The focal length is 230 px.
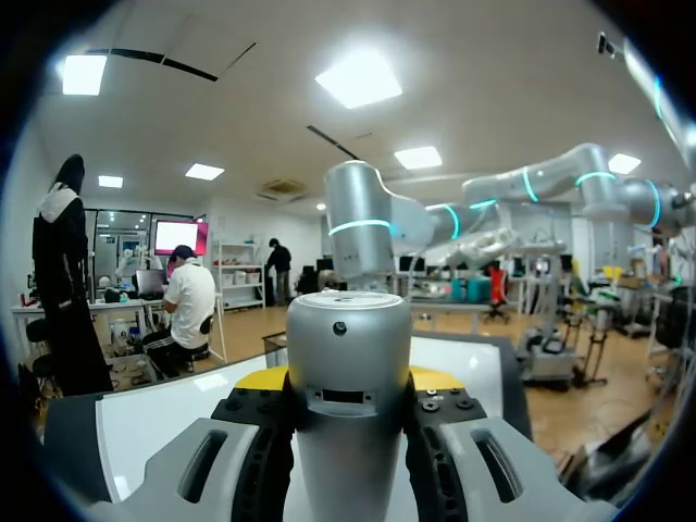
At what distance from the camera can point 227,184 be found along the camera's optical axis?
3810mm

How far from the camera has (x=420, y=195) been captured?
4.672 metres

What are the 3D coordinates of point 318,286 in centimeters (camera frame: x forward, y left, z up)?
(576.9, 89.6, -43.2)

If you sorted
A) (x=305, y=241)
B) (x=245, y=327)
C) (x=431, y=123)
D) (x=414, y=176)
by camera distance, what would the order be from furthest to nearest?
1. (x=305, y=241)
2. (x=414, y=176)
3. (x=245, y=327)
4. (x=431, y=123)

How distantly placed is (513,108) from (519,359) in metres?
2.582

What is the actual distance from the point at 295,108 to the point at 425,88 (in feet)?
4.388

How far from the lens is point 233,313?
4222mm

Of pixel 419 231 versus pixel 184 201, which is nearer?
pixel 419 231

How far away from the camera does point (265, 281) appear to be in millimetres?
5184

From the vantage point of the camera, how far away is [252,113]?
1913 mm

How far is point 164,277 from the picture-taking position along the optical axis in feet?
5.355

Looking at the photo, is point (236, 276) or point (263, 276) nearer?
point (236, 276)

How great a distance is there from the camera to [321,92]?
67.92 inches

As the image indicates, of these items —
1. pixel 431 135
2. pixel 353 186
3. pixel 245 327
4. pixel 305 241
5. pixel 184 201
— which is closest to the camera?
pixel 353 186

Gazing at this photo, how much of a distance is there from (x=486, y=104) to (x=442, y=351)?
2.444 meters

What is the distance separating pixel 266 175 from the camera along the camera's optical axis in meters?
3.659

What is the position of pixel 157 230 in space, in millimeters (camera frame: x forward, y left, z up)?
(1631, 1934, 389)

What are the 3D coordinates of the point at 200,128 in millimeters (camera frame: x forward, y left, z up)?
(1930, 1842, 1696)

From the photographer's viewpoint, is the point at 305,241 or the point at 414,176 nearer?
the point at 414,176

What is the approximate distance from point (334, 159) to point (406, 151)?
1091mm

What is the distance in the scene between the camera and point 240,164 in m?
3.091

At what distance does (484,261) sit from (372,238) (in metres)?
1.522

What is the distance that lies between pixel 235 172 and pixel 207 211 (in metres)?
1.715
